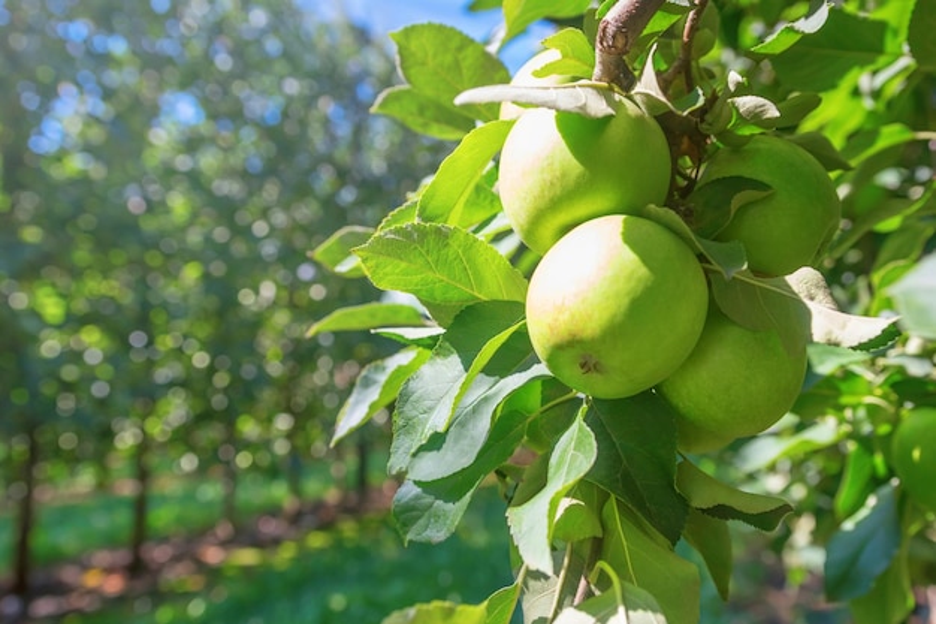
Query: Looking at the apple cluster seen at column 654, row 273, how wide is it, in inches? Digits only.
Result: 5.7
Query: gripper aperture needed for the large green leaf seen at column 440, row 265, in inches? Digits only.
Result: 1.4
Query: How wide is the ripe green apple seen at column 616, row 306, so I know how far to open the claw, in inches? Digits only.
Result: 3.0
